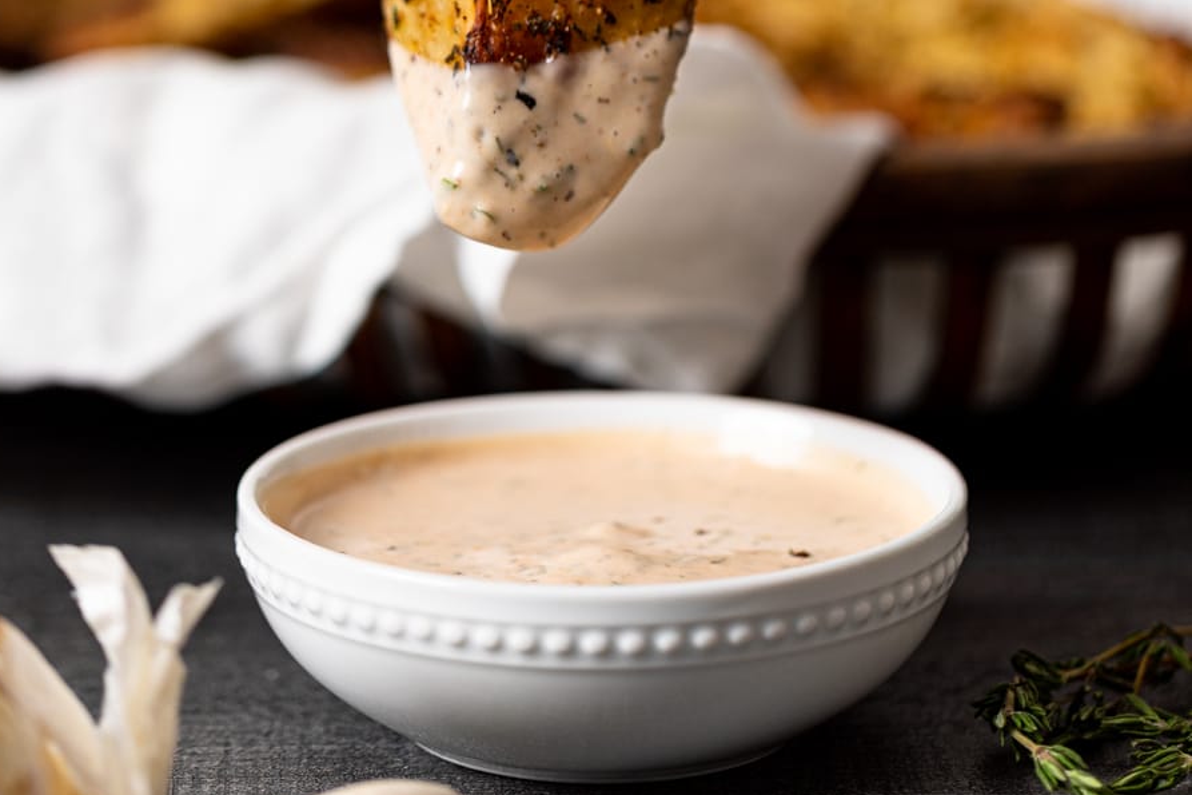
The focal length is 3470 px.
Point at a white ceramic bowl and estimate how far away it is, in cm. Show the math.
Pixel: (604, 635)
Edges: (270, 615), (943, 603)
Span in pixels = √((943 - 270)² + (615 - 603)²) = 673 px
Physical span ≈ 7.8 cm
Depth = focal length · physical span / span in pixels = 3470 · 7.8 / 673 = 40.2 cm
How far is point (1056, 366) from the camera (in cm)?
55.7
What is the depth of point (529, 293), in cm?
53.0
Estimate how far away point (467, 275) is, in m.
0.529
